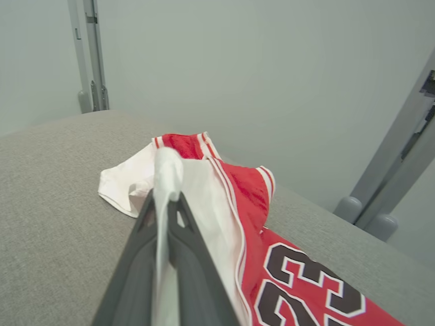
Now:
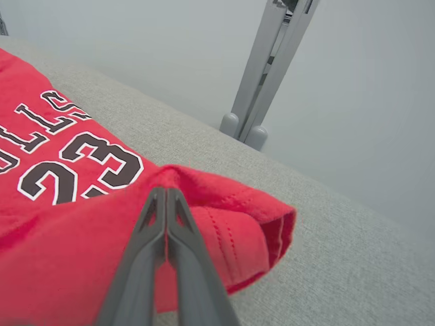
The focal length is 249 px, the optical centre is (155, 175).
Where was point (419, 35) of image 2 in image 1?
out of view
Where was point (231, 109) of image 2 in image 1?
[351, 193]
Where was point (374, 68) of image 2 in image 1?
out of view
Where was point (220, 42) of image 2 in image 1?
[344, 124]
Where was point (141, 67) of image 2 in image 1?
[242, 139]
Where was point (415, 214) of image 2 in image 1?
out of view
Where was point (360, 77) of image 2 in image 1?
out of view
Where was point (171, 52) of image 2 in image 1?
[281, 129]
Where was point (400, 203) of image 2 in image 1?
out of view
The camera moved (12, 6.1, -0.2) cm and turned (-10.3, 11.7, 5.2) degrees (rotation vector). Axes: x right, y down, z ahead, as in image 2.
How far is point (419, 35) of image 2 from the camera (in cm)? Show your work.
Same point in image 1: out of view, so can't triangulate
Estimated depth ≈ 33.6 cm
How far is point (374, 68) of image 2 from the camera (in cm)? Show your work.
Same point in image 1: out of view, so can't triangulate
Estimated depth ≈ 39.1 cm
